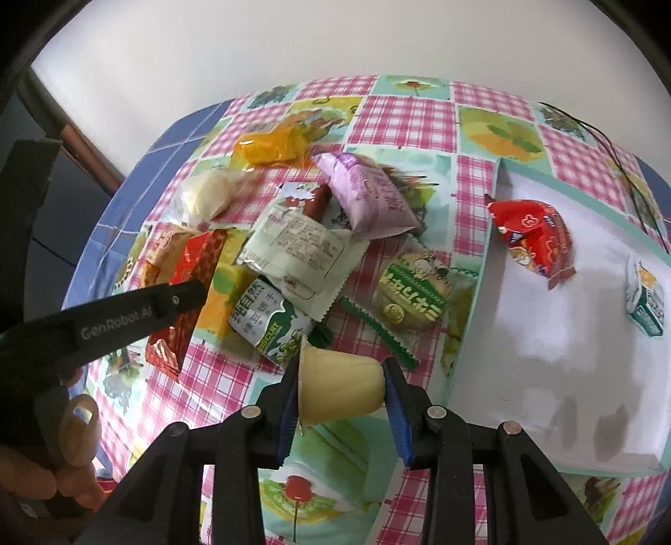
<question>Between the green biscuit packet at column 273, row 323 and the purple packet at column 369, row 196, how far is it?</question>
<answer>11 cm</answer>
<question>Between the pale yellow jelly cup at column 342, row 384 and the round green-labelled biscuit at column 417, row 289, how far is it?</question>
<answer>9 cm</answer>
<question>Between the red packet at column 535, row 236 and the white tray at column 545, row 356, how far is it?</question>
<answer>8 cm</answer>
